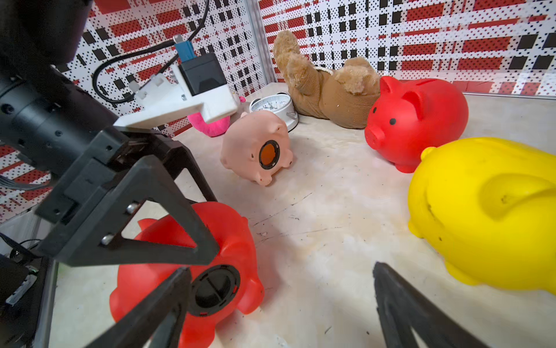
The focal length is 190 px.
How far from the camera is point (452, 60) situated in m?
0.436

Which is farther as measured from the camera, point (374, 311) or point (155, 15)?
point (155, 15)

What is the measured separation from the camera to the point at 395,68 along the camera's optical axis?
1.709 feet

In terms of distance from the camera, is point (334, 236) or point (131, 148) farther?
point (334, 236)

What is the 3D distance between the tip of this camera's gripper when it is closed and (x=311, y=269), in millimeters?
133

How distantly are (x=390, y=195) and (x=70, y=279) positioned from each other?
18.44 inches

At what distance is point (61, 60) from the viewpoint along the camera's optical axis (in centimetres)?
12.7

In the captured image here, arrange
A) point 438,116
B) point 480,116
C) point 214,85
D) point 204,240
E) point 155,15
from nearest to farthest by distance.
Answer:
point 204,240
point 214,85
point 438,116
point 480,116
point 155,15

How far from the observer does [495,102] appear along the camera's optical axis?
0.351 meters

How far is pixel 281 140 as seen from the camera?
31.7 centimetres

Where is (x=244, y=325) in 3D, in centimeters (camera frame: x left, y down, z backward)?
(3.4, 14.0, -18.9)

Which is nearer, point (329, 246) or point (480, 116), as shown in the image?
point (329, 246)

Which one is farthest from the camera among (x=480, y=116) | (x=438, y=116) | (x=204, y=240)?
(x=480, y=116)

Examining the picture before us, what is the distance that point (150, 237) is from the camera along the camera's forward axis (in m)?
0.152

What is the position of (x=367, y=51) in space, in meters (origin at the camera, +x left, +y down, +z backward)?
(-0.246, -0.311, -0.545)

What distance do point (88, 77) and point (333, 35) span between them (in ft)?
2.192

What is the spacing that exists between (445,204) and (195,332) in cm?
21.7

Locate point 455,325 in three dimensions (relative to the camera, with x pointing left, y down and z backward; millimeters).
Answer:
(-58, 47, -64)

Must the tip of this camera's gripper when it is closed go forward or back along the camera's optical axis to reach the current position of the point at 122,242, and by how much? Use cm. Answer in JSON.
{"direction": "forward", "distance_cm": 2.5}

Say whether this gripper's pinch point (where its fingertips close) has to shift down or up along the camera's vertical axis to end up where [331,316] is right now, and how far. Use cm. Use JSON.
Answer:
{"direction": "down", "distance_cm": 7.4}

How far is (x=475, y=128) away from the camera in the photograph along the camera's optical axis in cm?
31.7

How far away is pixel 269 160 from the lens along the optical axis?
32.0cm

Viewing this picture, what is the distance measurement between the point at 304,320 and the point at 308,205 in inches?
5.17

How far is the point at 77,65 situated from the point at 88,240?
59.3 centimetres

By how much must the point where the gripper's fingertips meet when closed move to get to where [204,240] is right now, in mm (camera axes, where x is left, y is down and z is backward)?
(54, -5, -43)

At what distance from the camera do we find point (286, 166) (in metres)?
0.334
